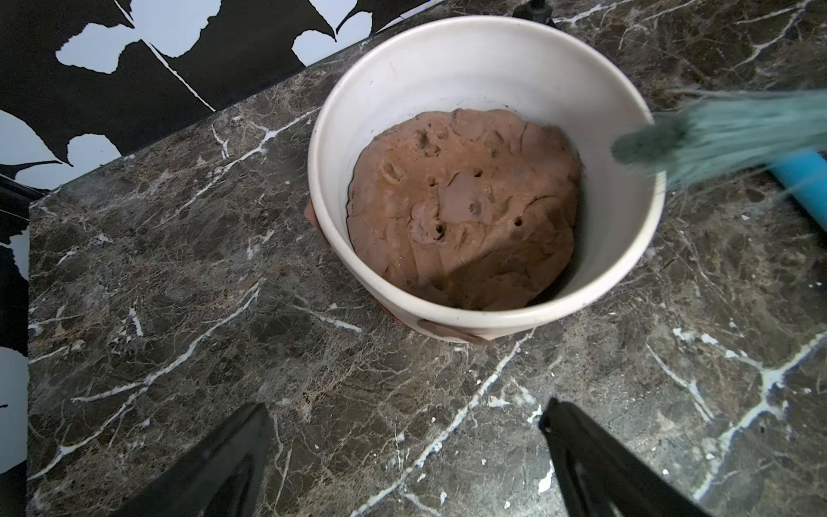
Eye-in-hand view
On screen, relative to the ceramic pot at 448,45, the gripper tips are lower.
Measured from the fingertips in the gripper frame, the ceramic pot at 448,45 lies 3.1 cm right, 11.8 cm up and 19.7 cm forward.
